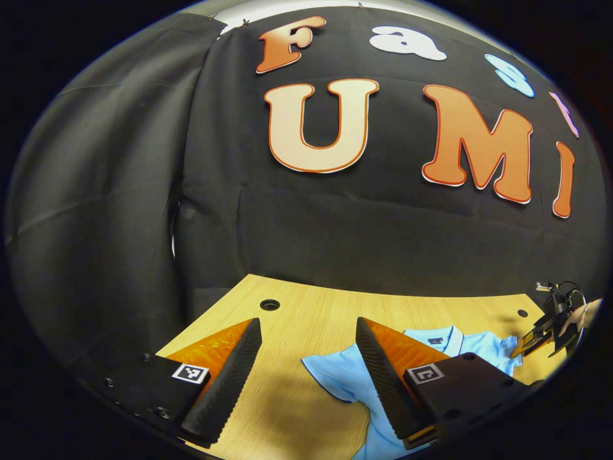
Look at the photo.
Between the table at column 310, row 314 and the shirt at column 347, row 377, which is further from where the shot was taken? Format: JSON
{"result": "table"}
The surface at column 243, row 91 and the surface at column 476, row 168: which of them is farther from the lens? Format: JSON
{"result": "surface at column 243, row 91"}
How much distance separates the camera from the surface at column 276, row 324? Answer in cm. No need to be exact. Format: JSON
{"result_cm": 45}
Which of these is closer to the viewer: the surface at column 261, row 374 or the surface at column 159, row 122? Format: JSON
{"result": "surface at column 261, row 374"}
Given 20 centimetres, is the surface at column 318, row 360 nearer the camera than that? Format: JSON
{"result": false}
Checking: how far is the surface at column 216, row 291 from my camera right now? Answer in cm. No need to be exact. Format: JSON
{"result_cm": 66}
